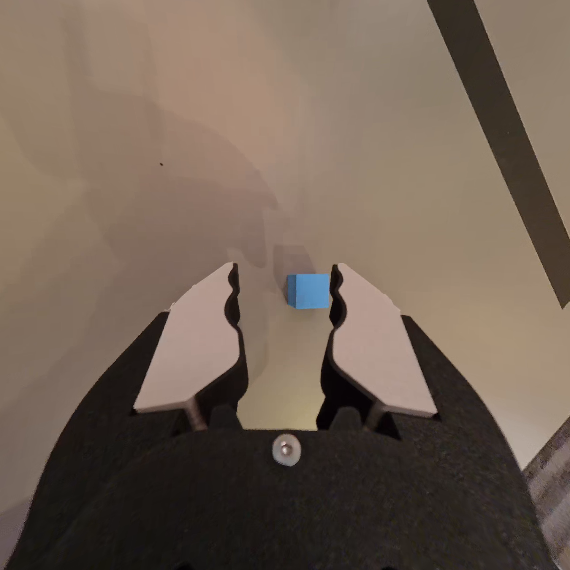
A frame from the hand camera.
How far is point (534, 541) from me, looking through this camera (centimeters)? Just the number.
4.2
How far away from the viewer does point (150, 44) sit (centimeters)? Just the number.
16.0
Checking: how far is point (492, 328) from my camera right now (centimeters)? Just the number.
24.6
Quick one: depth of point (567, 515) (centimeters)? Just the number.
143.8
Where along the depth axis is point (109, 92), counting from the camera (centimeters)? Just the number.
15.6
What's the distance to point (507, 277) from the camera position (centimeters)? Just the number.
24.6
